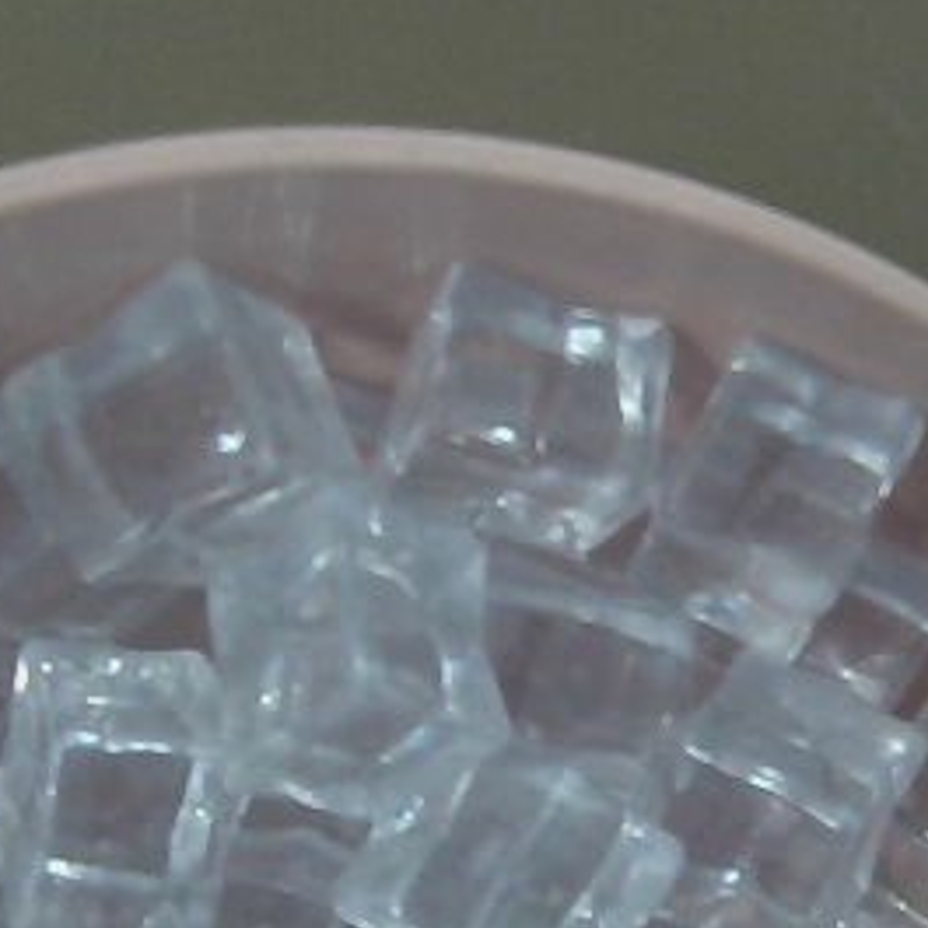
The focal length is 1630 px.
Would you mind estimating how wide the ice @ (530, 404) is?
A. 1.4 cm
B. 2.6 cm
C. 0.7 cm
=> B
